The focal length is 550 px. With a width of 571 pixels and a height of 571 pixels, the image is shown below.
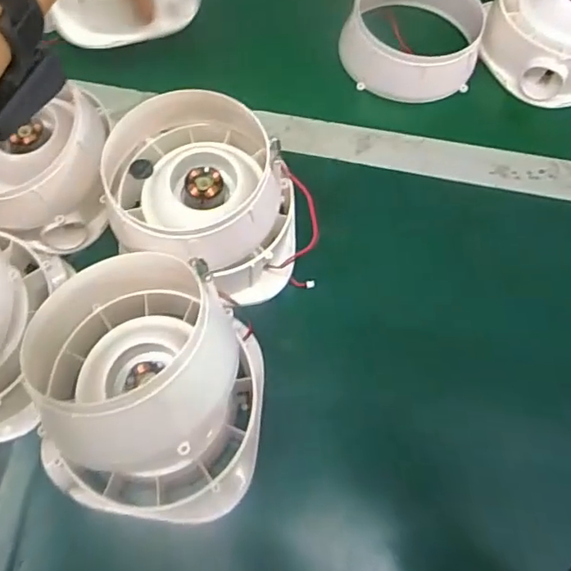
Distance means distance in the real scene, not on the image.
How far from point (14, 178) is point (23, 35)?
0.144 meters

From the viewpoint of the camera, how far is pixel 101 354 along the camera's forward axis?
345 mm

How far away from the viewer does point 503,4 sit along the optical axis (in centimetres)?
50.8

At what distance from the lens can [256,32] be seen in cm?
91.4

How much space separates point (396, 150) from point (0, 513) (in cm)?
40.1

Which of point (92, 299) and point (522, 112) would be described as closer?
point (92, 299)

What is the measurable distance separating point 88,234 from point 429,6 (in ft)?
1.223

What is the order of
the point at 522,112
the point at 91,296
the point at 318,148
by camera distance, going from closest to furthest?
the point at 91,296, the point at 318,148, the point at 522,112

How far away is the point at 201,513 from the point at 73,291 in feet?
0.532

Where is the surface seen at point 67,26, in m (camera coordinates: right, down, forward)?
(-0.199, -0.237, 0.450)

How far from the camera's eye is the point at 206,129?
416 millimetres

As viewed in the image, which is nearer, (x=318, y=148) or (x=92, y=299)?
(x=92, y=299)

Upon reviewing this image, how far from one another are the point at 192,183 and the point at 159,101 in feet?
0.213

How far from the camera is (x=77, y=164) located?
1.197ft

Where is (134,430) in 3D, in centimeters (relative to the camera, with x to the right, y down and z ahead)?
(-8.1, 7.4, 29.8)

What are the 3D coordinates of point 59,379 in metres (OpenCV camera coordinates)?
(-0.144, 0.058, 0.345)

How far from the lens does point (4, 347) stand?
339 millimetres

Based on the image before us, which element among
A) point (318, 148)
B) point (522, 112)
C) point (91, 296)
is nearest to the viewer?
point (91, 296)

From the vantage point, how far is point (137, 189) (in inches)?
15.65

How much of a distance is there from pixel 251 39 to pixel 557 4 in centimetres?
55.5

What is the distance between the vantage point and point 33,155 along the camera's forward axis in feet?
1.269

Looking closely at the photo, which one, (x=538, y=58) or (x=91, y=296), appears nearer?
(x=91, y=296)

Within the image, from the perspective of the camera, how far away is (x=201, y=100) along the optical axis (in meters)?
0.392
